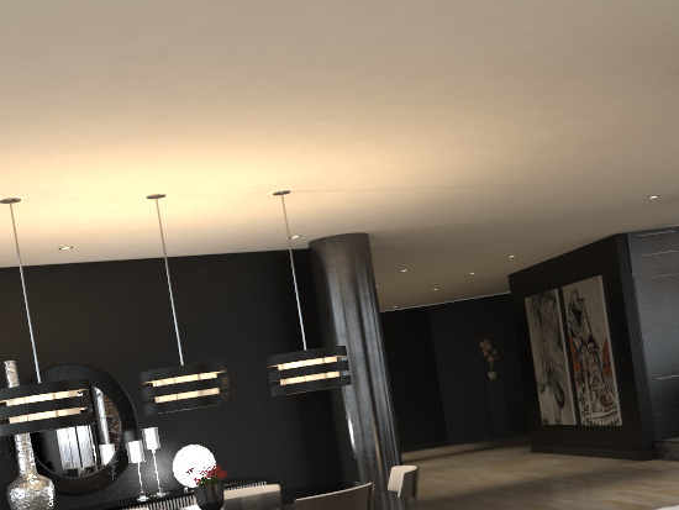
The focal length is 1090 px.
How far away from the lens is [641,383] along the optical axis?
42.3 ft

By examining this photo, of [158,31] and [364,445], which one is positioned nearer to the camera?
[158,31]

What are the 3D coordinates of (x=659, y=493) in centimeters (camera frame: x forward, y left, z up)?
(986, -298, -219)

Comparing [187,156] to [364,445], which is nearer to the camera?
[187,156]

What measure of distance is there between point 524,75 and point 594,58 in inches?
13.1

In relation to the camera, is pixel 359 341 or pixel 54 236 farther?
pixel 359 341

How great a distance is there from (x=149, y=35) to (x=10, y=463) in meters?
5.31

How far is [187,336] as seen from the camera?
9.42m

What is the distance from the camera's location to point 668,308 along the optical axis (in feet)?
43.0

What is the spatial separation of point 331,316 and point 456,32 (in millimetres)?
5334

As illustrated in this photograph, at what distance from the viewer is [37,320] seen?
344 inches

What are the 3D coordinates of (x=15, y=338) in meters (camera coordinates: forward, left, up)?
(8.61, 2.55, -0.66)

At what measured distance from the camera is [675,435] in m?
12.9

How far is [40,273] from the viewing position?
8.83 meters

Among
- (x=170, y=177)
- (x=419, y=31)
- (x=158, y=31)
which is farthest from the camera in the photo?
(x=170, y=177)

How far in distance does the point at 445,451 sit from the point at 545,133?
43.7ft

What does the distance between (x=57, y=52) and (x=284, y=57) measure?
0.91 metres

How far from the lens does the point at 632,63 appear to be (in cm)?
544

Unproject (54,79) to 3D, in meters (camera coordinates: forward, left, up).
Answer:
(4.37, 1.09, 0.66)

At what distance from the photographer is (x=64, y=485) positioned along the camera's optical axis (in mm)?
8551

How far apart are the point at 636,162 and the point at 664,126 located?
3.96ft

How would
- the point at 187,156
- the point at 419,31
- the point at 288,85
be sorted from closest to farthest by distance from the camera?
the point at 419,31, the point at 288,85, the point at 187,156

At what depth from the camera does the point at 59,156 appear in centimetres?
554
